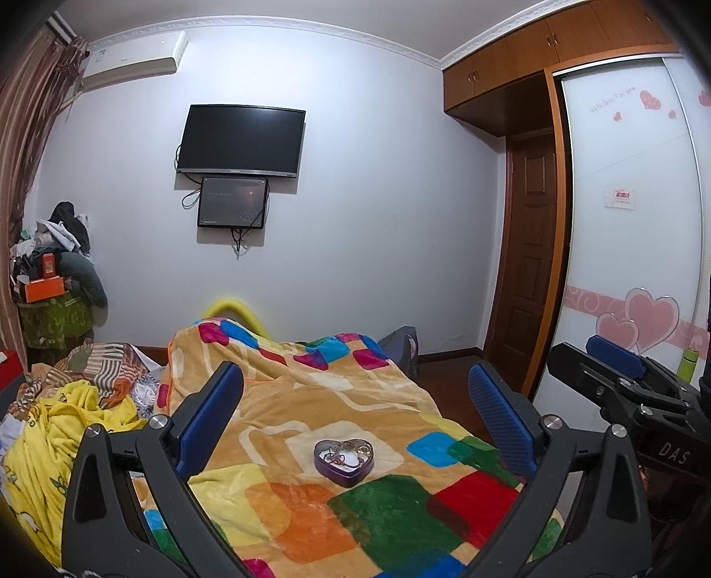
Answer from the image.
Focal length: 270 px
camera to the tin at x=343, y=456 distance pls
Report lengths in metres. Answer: 0.399m
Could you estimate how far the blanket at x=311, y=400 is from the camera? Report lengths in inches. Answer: 21.7in
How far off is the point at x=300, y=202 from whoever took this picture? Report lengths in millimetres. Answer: 1559mm
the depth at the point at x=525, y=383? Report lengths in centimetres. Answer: 113.9cm
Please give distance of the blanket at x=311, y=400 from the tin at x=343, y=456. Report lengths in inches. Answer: 6.8in
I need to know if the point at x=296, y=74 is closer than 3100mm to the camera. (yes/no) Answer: yes
